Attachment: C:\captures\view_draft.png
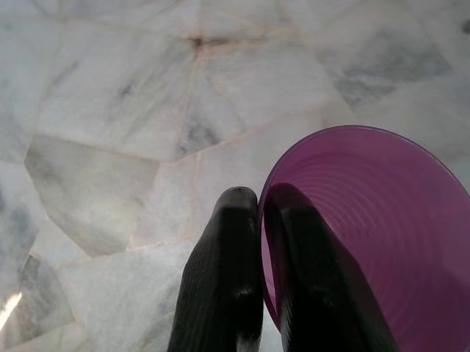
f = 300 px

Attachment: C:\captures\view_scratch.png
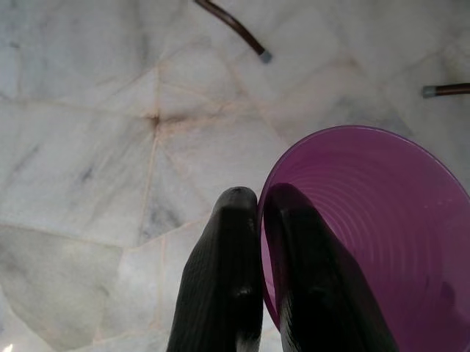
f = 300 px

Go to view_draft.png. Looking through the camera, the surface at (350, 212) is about 13.9 centimeters away.
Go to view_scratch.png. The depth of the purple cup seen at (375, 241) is 13.3 centimeters.
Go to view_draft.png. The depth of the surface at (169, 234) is 72.3 centimeters.
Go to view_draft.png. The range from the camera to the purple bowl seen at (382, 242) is 12.7 centimeters.
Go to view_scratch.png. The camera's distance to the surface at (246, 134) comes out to 72.0 centimeters.
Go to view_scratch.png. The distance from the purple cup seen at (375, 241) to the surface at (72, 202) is 78.3 centimeters.
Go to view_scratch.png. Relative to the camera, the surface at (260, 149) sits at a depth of 71.1 centimeters.
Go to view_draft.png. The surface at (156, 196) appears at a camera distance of 73.9 centimeters.
